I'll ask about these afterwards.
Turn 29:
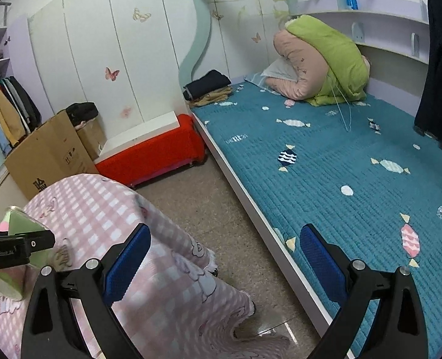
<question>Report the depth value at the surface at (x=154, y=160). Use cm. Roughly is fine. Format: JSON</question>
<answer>{"value_cm": 128}</answer>
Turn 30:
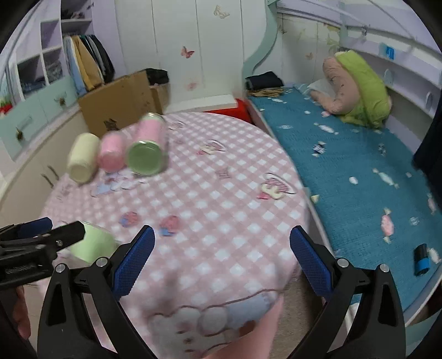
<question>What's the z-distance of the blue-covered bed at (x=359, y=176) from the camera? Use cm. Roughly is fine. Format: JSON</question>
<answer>{"value_cm": 59}</answer>
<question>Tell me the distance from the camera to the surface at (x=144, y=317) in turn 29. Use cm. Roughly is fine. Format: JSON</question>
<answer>{"value_cm": 10}</answer>
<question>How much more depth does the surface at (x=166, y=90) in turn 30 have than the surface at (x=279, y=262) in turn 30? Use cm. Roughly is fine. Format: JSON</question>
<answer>{"value_cm": 128}</answer>
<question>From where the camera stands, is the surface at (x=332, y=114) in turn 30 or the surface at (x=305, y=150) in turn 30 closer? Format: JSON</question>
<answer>{"value": "surface at (x=305, y=150) in turn 30"}</answer>
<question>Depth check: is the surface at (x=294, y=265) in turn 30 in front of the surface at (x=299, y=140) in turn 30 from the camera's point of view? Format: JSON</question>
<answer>{"value": true}</answer>
